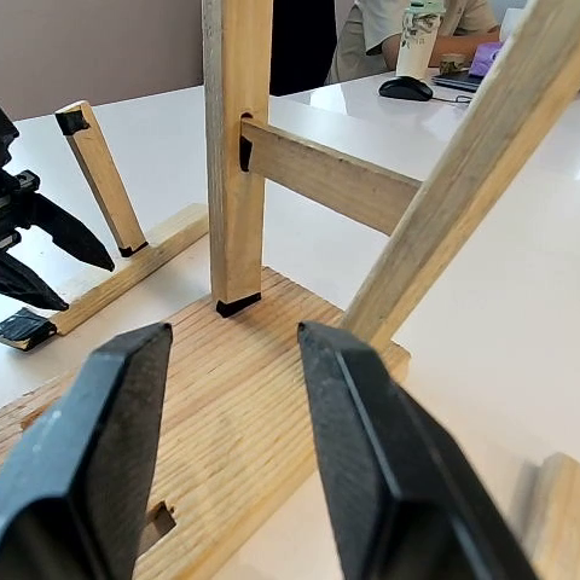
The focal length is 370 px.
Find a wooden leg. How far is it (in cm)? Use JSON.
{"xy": [562, 39], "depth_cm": 9.0}
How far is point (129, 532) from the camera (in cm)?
7.1
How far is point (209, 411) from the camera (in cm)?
19.3
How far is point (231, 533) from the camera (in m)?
0.16
